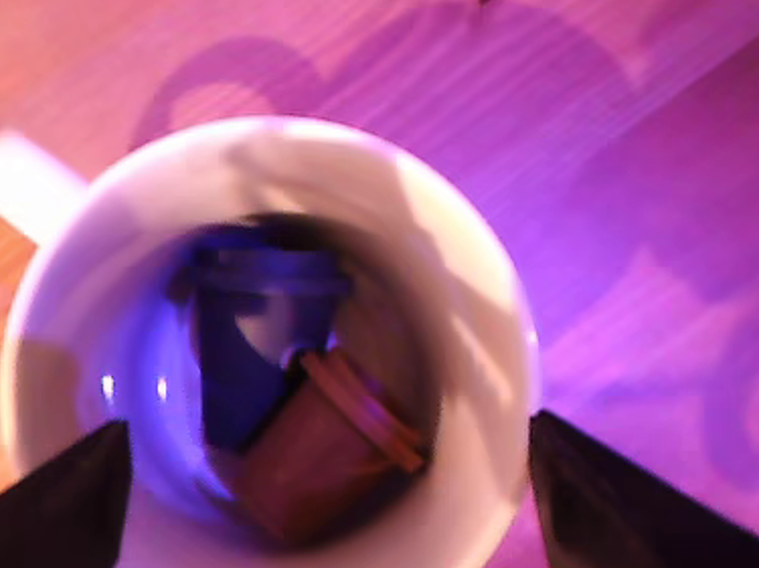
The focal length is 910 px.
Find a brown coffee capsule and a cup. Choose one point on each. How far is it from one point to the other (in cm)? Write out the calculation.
Brown coffee capsule: at (334, 441), depth ≈ 17.2 cm
Cup: at (96, 350), depth ≈ 16.9 cm
Difference across the image ≈ 4.8 cm
Depth difference = 17.2 - 16.9 = 0.3 cm
Distance = √(difference across the image² + depth difference²) = √(4.8² + 0.3²) = 4.8 cm
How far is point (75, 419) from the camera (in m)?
0.15
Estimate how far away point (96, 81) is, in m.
0.23
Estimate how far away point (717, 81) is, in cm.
22.9
